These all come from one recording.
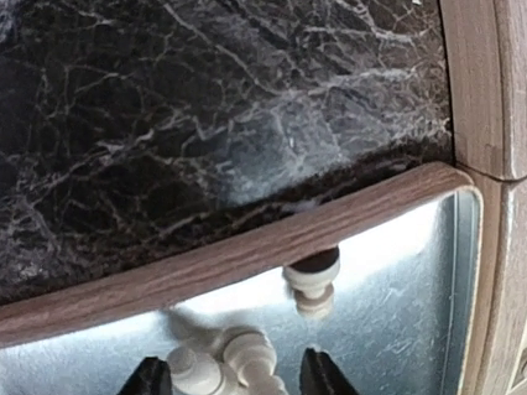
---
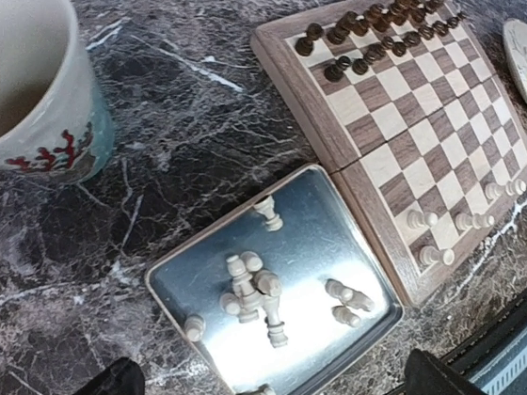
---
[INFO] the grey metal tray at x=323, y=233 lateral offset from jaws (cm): right by 4.4
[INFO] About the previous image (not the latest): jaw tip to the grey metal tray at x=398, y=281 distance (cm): 6.9
